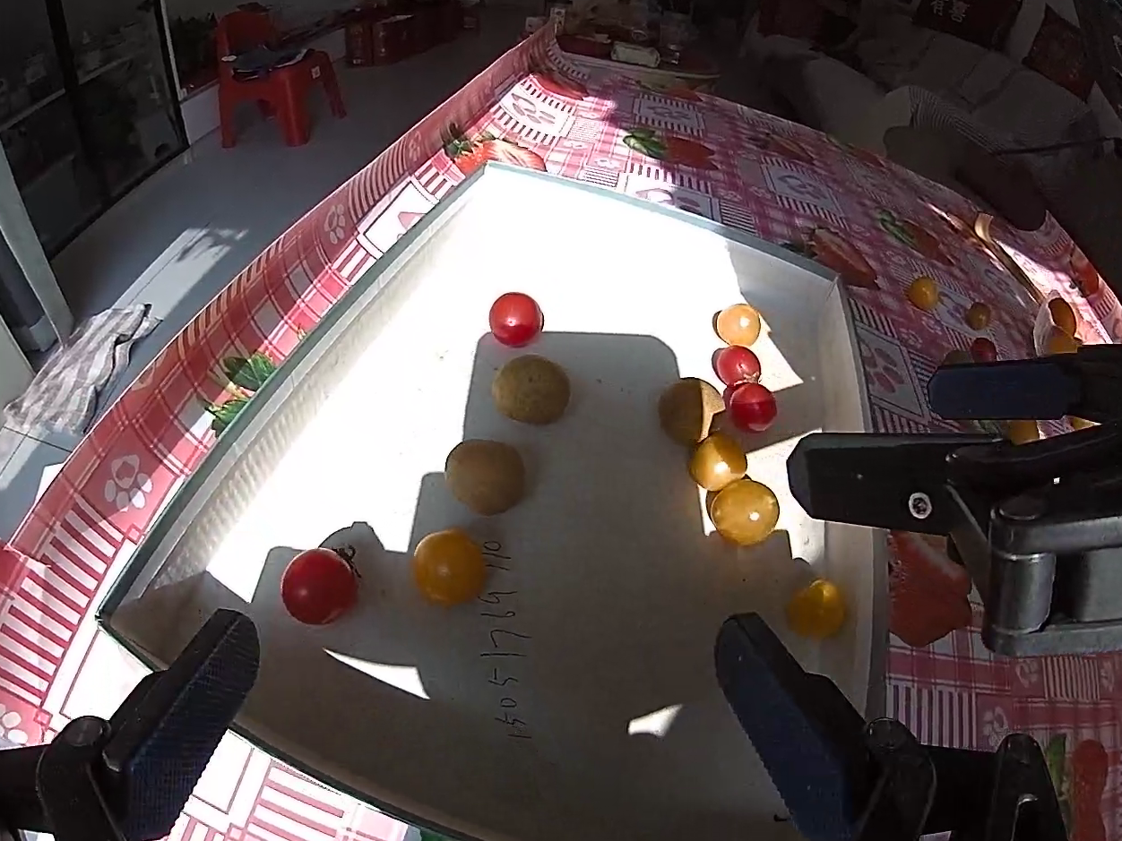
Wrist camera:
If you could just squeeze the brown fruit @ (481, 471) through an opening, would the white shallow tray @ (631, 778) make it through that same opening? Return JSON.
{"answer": "no"}

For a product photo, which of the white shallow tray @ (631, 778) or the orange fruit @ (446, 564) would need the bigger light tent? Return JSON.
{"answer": "the white shallow tray"}

